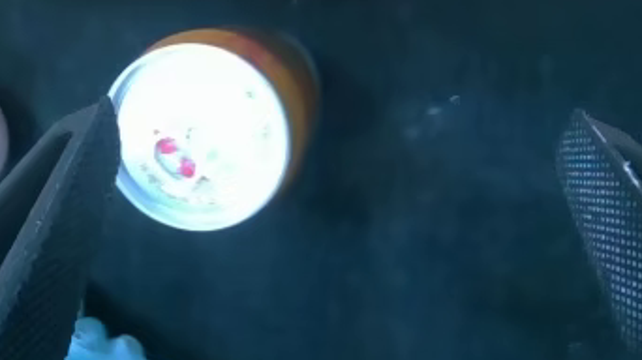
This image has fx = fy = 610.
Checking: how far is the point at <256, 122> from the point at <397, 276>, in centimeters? 13.4 cm
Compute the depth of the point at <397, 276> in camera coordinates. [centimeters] 28.9 cm
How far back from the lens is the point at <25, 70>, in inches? 10.9 in
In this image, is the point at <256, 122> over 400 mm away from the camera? No
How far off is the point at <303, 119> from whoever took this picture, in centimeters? 20.9 cm
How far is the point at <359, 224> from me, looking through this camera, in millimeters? 283 mm
